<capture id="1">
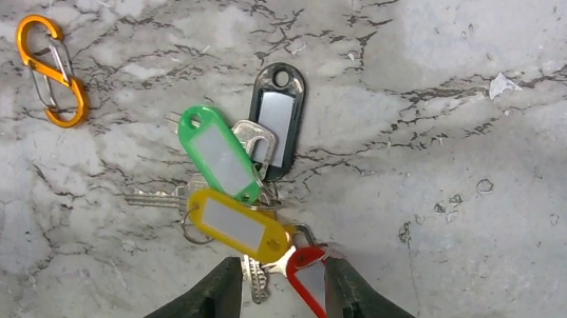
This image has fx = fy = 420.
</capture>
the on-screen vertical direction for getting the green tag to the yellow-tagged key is down
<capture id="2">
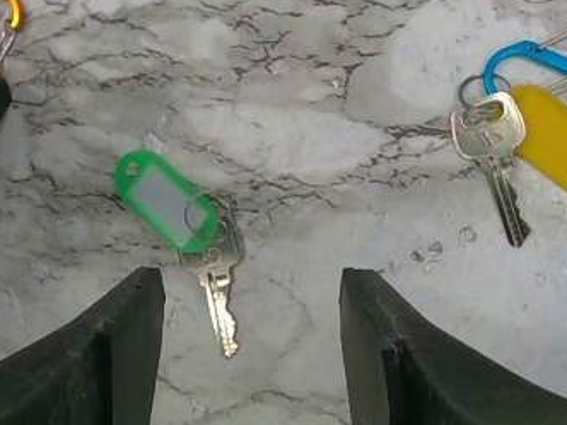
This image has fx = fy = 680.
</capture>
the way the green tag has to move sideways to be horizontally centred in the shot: right.
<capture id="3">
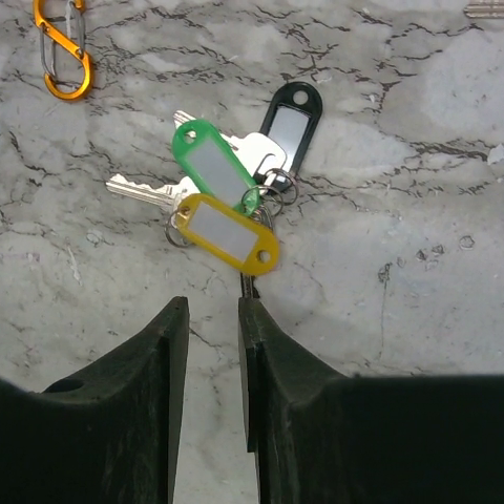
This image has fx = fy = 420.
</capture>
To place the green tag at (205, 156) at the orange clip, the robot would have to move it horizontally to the left in the image.
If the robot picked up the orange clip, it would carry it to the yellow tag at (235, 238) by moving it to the right in the frame.
